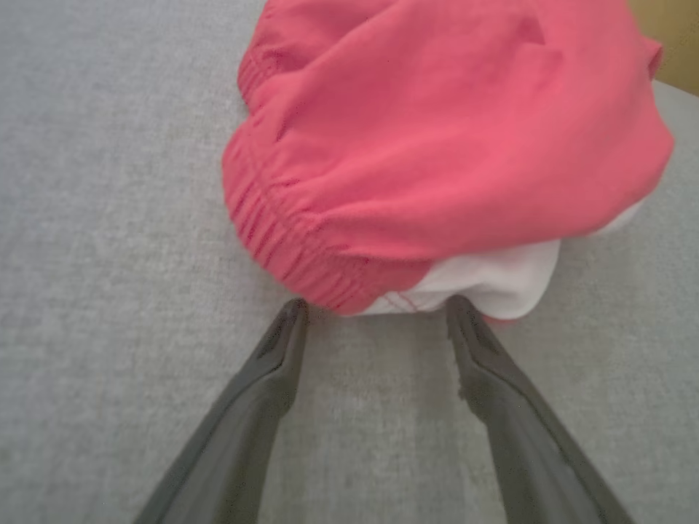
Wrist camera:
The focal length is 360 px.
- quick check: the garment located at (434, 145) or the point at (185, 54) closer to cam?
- the garment located at (434, 145)
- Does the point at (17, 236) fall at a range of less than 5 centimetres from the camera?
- no
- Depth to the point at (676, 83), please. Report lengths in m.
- 0.486 metres
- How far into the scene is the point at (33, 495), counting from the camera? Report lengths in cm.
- 7.5 centimetres
